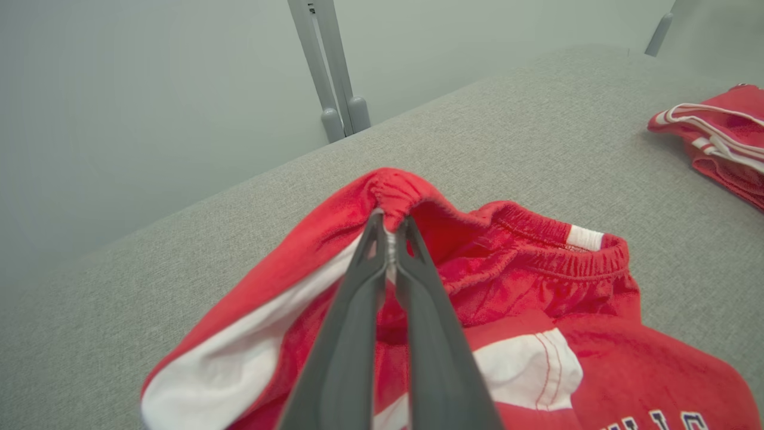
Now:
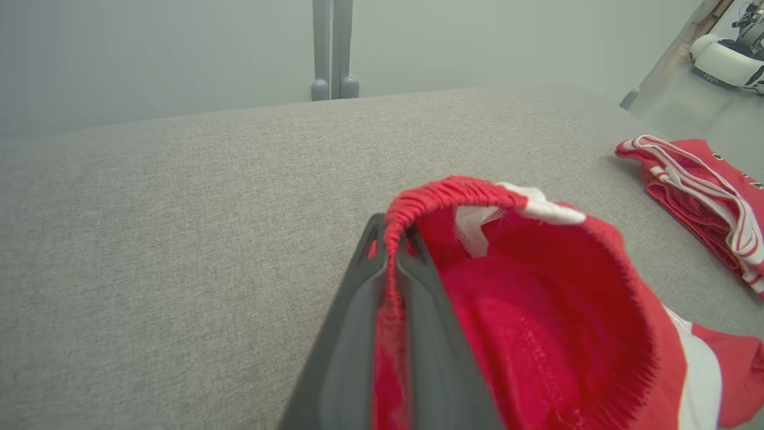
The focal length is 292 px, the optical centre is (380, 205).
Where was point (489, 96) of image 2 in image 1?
[495, 92]
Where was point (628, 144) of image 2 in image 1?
[661, 119]
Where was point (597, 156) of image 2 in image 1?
[628, 137]
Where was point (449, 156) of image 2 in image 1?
[461, 185]
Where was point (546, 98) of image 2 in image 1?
[560, 76]
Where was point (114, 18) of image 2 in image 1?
[133, 114]
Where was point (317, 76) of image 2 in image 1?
[324, 106]
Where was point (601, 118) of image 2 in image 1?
[628, 82]
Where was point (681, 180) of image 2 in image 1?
[731, 150]
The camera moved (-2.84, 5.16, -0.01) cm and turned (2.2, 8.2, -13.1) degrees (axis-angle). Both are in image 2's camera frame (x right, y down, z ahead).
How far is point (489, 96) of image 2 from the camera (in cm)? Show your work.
Match in image 1: (495, 92)
Lens distortion: small
Without the rotation = (495, 92) rotated by (-2.2, -8.2, 13.1) degrees = (468, 132)
Parallax in y = 132 - 96 = 36 px
Pixels from centre = 132 - 205 = -73 px
Depth = (focal length × move down - pixels from centre × move ahead) / parallax = (292 × 5.16 - (-73) × (-0.01)) / 36 = (1506.72 - 0.73) / 36 = 1505.99 / 36 = 41.8 cm
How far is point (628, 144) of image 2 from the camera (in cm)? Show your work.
Match in image 1: (661, 119)
Lens distortion: too large to triangulate
Estimated depth ≈ 30.3 cm
